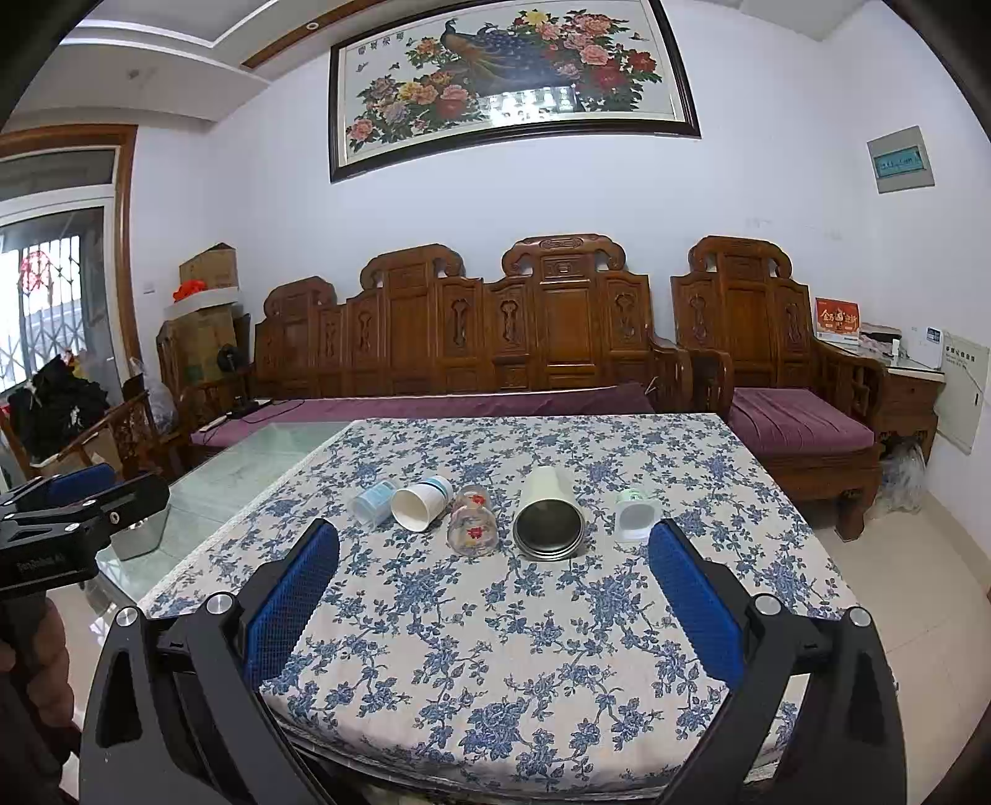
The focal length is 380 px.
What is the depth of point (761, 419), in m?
0.97
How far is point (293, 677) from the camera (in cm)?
29.3
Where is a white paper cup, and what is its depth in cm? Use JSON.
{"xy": [418, 504], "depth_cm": 54.0}
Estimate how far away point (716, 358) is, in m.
0.94
